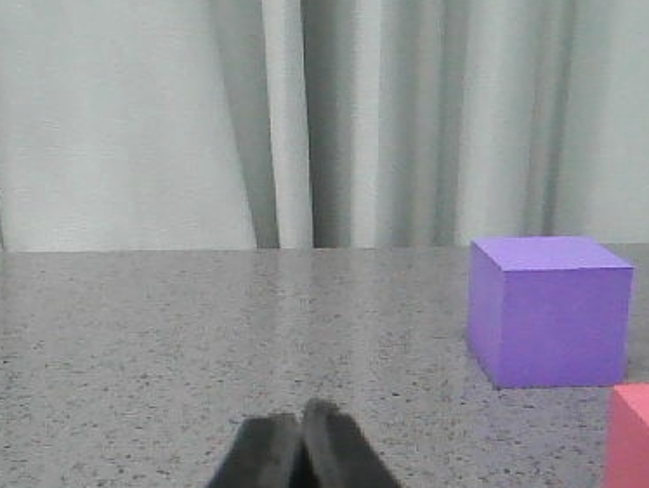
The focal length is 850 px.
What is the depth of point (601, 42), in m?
0.647
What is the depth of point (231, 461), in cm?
10.4
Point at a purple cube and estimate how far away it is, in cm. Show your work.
Location: (547, 296)
Endpoints: (469, 311), (627, 311)
Apparent span = 627 - 469 = 158 px
True span ≈ 7.9 cm
Distance from the camera = focal length · true span / apparent span = 850 · 7.9 / 158 = 42.5 cm
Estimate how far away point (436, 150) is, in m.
0.682
